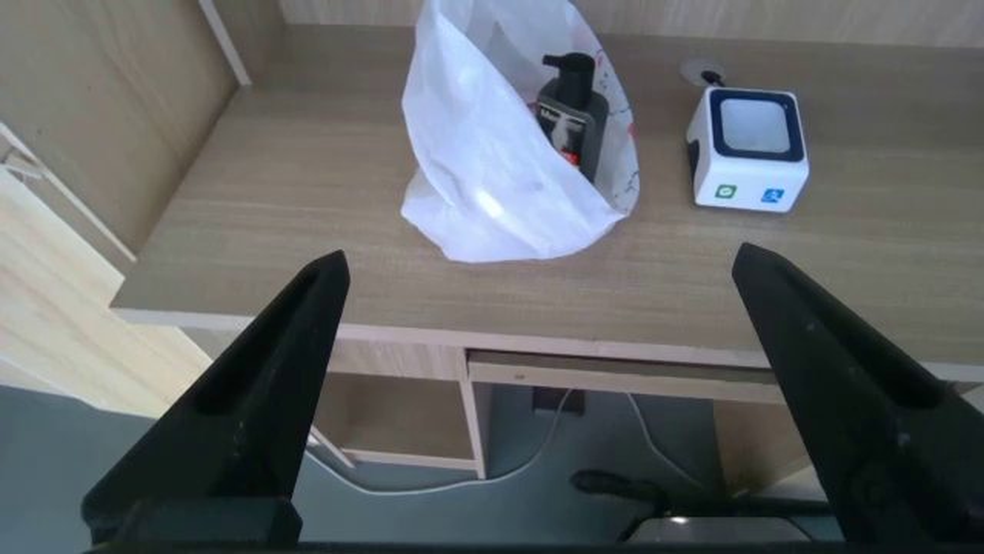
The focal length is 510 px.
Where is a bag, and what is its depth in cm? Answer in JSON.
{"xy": [500, 200], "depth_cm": 42.2}
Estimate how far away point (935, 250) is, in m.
0.475
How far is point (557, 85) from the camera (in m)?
0.440
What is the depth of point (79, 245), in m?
0.473
